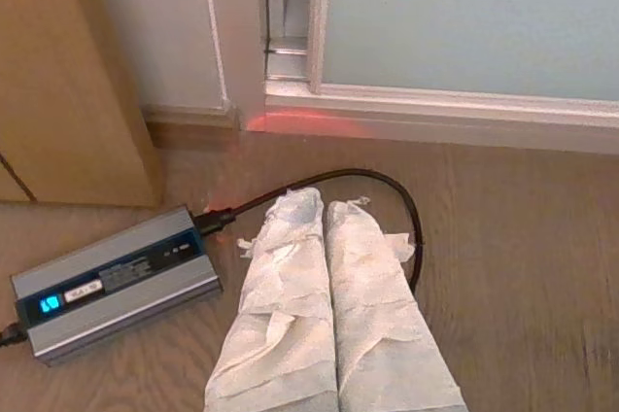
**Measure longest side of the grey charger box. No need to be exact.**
approximately 226 mm

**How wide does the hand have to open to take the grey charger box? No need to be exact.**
approximately 111 mm

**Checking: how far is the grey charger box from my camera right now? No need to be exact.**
approximately 744 mm

